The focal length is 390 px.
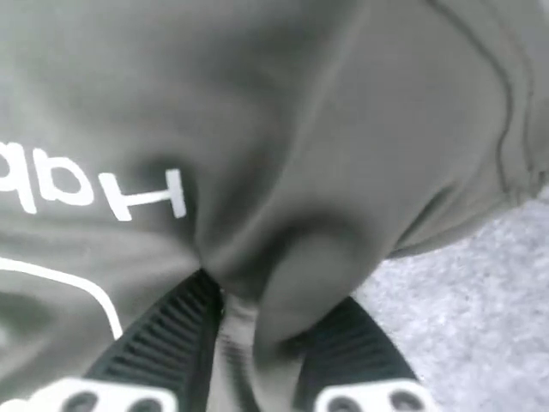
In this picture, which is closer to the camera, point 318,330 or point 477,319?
point 318,330

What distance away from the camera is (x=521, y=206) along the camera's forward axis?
10.8 centimetres

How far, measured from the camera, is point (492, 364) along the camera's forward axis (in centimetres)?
13.6

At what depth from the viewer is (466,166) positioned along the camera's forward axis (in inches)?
4.02

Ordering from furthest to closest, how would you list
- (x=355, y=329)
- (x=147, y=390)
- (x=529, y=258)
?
(x=529, y=258)
(x=355, y=329)
(x=147, y=390)

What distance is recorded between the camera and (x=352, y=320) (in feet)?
0.33

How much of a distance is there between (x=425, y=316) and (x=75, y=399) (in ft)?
0.34

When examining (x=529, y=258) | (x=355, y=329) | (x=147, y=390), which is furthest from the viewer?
(x=529, y=258)

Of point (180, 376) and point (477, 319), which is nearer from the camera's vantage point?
point (180, 376)

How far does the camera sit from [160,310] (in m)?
0.10

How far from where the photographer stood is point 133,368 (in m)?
0.08

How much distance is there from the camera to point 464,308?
127 mm

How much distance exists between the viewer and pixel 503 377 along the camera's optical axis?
13.8 centimetres

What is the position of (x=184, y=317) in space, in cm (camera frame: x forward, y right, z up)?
(9.9, -2.5, -2.8)

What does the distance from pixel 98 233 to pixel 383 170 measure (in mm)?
88

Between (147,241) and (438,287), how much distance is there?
0.09 m

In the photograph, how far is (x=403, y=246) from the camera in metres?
0.11

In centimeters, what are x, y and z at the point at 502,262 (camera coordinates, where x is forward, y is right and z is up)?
(11.9, 6.7, -1.7)

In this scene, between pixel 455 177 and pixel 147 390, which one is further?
pixel 455 177

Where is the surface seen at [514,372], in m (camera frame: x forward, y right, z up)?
(0.137, 0.082, -0.059)

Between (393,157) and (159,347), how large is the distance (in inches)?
2.99

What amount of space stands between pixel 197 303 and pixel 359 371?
4.6 centimetres
